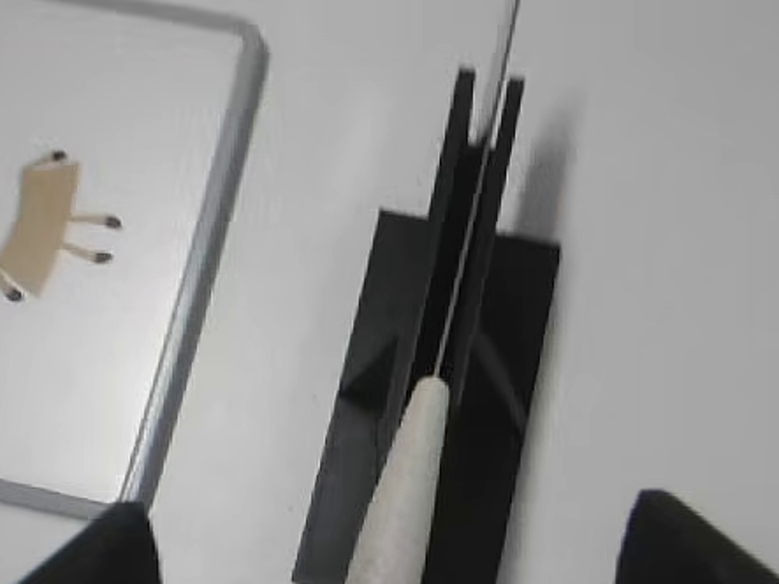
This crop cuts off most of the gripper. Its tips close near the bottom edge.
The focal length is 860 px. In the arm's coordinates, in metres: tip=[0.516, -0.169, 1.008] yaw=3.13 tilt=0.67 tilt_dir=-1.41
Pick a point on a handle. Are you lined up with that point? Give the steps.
Handle: pixel (378, 577)
Going straight down, the gripper lands at: (461, 578)
Gap right in the picture: about -0.013 m
Gap up in the picture: about 0.000 m
Picture right, in the arm's axes = (cos(yaw), sin(yaw)) = (cos(3.13), sin(3.13)) = (-1.000, 0.012)
Picture up, in the arm's axes = (-sin(yaw), cos(yaw)) = (-0.012, -1.000)
Move = gap right * picture right + gap up * picture up = -0.013 * (-1.000, 0.012) + 0.000 * (-0.012, -1.000) = (0.013, 0.000) m
Target = tip + move = (0.516, -0.169) + (0.013, 0.000) = (0.529, -0.169) m
Distance to move = sqrt(0.013^2 + 0.000^2) = 0.013 m
Lined up (within 0.02 m)? 0.013 < 0.02, so yes
